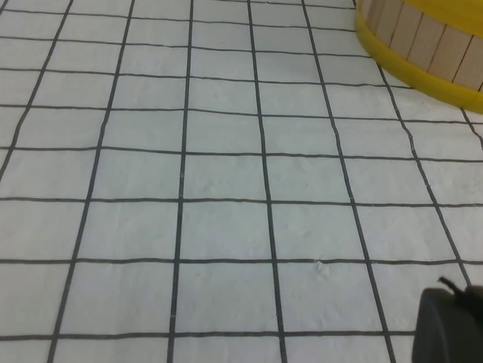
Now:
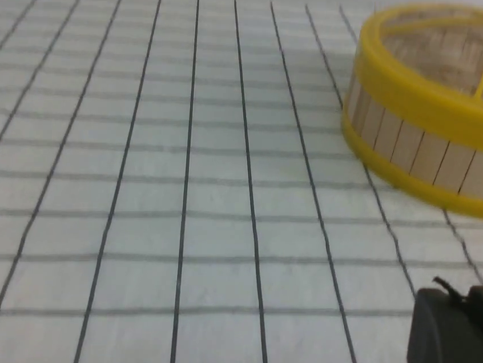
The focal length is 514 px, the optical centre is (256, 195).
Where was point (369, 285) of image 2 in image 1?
[381, 179]
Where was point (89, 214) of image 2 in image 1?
[85, 108]
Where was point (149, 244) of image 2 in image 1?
[150, 137]
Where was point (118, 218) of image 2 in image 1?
[116, 111]
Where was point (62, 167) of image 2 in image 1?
[55, 63]
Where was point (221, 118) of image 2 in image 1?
[224, 16]
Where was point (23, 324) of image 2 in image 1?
[20, 212]
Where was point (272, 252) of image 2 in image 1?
[280, 148]
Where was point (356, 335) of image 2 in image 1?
[367, 228]
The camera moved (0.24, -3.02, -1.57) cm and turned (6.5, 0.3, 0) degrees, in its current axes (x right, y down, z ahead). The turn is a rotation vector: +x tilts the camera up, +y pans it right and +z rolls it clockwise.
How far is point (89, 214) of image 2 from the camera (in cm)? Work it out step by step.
Same point in image 1: (85, 108)
Lens distortion: small
Corrected for the turn = (85, 108) rotated by (-6.5, -0.3, 0) degrees = (84, 167)
Shift in y = 167 - 214 = -47 px
Pixels from centre = 167 - 195 = -28 px
Depth = (focal length * move down - pixels from centre * move ahead) / shift = (514 * (-3.02) - (-28) * (-1.57)) / (-47) = (-1552.28 - 43.96) / (-47) = -1596.24 / (-47) = 34.0 cm
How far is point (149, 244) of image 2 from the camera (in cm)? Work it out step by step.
Same point in image 1: (150, 137)
Lens distortion: small
Corrected for the turn = (150, 137) rotated by (-6.5, -0.3, 0) degrees = (148, 196)
Shift in y = 196 - 244 = -48 px
Pixels from centre = 196 - 195 = 1 px
Depth = (focal length * move down - pixels from centre * move ahead) / shift = (514 * (-3.02) - 1 * (-1.57)) / (-48) = (-1552.28 - (-1.57)) / (-48) = -1550.71 / (-48) = 32.3 cm
